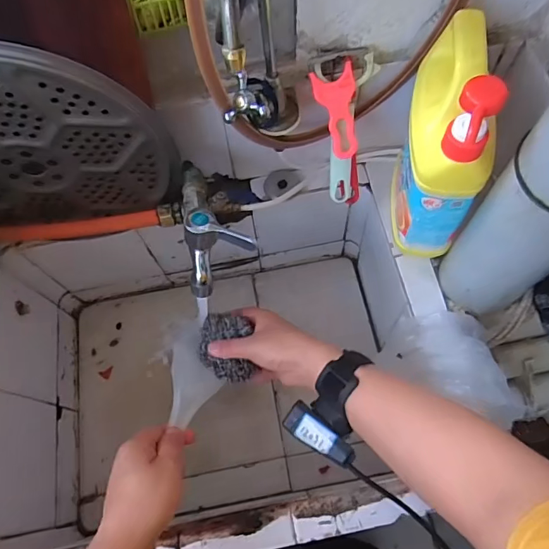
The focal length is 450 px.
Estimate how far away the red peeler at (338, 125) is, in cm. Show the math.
Opposite edges: (332, 80), (354, 202)
True size ≈ 13.4 cm
Apparent size = √((354 - 332)² + (202 - 80)²) = 124 px
Depth = focal length · true size / apparent size = 450 · 13.4 / 124 = 48.6 cm
